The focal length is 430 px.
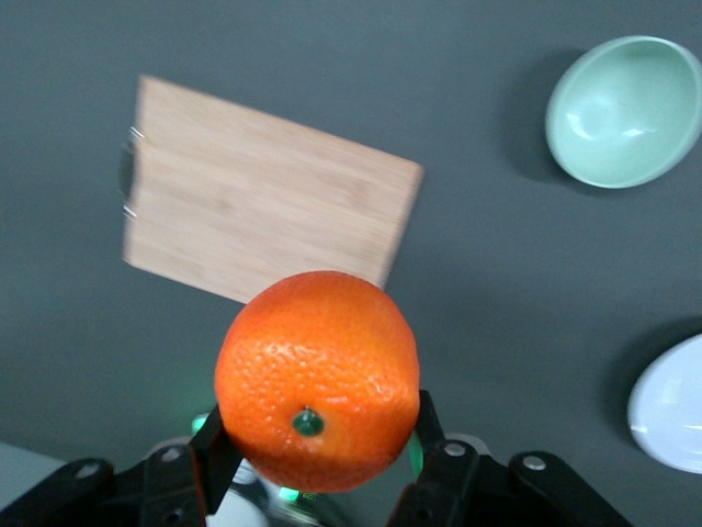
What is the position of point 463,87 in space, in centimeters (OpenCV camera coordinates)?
(11.7, -19.4, 45.4)

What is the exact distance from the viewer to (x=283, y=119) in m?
0.487

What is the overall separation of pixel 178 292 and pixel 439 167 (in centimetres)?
38.4

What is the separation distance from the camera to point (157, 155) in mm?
508

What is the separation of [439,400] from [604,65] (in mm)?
443

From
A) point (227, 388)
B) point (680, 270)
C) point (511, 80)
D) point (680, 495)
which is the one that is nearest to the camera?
point (227, 388)

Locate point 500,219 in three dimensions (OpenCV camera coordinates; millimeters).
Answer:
(172, -58, 498)

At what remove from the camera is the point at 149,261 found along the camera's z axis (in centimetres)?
56.2

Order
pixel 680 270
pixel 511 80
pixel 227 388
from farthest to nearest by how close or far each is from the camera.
pixel 680 270 → pixel 511 80 → pixel 227 388

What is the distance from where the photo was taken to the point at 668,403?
52.3cm

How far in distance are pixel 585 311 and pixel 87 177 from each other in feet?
2.144

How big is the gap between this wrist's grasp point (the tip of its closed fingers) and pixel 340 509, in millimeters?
626

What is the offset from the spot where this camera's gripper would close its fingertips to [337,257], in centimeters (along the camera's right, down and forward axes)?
(-1.1, -7.5, 36.1)

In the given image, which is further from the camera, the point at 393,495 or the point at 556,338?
the point at 393,495

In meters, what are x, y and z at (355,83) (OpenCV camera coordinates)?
(0.002, -0.202, 0.466)

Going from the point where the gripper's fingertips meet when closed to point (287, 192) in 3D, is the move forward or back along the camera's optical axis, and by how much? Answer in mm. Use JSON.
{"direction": "forward", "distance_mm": 339}

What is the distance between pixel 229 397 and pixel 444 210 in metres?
0.416

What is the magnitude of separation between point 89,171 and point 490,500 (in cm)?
60.0

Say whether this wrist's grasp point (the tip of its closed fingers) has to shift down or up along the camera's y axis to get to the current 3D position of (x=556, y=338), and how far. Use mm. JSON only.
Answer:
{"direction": "down", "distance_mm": 28}

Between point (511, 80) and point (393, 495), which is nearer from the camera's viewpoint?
point (511, 80)

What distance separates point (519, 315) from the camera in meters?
0.537

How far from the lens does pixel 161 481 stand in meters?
0.102

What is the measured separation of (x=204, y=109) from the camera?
48.1 centimetres

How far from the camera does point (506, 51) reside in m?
0.438

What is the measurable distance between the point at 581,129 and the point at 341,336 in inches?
17.20

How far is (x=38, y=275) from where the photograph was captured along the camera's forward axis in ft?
1.979

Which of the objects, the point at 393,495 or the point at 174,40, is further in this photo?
the point at 393,495
